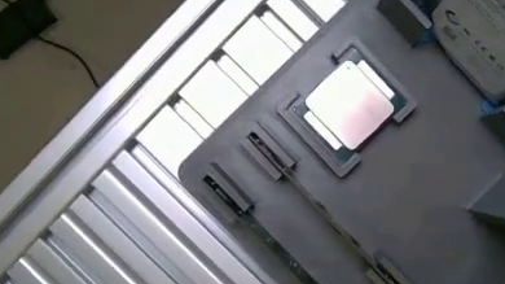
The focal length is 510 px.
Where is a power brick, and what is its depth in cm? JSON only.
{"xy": [11, 21], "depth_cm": 115.8}
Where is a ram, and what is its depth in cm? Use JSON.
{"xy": [332, 221], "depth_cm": 31.4}
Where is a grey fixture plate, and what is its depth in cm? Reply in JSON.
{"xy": [444, 186], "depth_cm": 31.6}
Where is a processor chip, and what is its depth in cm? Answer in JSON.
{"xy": [347, 108], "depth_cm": 30.1}
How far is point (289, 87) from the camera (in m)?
0.316
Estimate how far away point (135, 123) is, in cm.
32.5
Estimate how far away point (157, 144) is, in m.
0.325
